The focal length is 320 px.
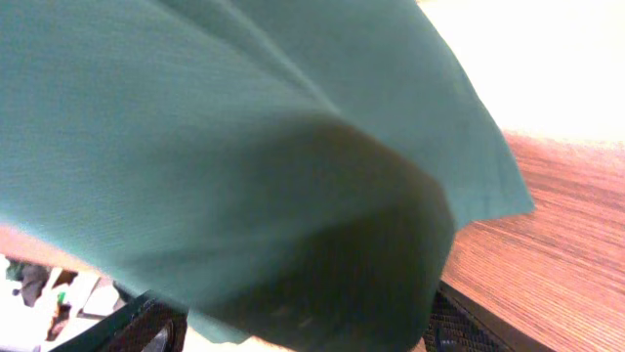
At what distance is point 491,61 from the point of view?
35.1cm

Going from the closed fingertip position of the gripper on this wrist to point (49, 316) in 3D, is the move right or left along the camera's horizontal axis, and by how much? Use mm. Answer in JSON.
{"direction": "left", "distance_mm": 1419}

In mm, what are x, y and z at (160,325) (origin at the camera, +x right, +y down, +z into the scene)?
(-36, 37, 77)

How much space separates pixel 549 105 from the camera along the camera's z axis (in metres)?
0.287

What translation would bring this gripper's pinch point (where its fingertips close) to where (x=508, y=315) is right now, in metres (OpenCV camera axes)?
(0.153, 0.073, 0.146)

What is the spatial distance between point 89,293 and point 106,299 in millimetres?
273

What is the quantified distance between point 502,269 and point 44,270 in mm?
2307

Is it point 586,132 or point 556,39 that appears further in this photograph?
point 556,39

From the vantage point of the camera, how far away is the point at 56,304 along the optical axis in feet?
5.591

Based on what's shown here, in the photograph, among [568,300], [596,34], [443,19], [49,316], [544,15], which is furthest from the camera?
[49,316]

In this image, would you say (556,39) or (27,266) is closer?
(556,39)

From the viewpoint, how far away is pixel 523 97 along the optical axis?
30.7cm

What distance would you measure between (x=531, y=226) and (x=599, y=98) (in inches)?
4.77

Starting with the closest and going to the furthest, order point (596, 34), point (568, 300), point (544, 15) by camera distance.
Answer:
point (568, 300) < point (596, 34) < point (544, 15)

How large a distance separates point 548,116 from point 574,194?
7.8cm

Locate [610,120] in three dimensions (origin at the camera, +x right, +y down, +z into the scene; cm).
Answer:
(23.8, -4.3, 24.8)

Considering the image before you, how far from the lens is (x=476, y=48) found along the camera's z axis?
0.374m

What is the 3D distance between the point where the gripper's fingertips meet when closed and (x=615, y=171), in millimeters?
268

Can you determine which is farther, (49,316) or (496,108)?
(49,316)

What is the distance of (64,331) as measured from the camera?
5.769ft

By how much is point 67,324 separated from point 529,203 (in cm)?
230.0

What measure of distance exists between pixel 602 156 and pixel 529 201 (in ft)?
0.193

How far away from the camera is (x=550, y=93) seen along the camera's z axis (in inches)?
11.42

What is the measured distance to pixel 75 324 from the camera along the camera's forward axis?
1824 millimetres

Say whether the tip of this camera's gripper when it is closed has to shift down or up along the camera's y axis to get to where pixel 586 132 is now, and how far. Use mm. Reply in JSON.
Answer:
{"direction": "up", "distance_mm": 69}

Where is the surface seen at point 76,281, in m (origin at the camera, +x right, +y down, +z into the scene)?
(-1.283, 0.585, 1.727)

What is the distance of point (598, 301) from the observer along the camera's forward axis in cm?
21.0
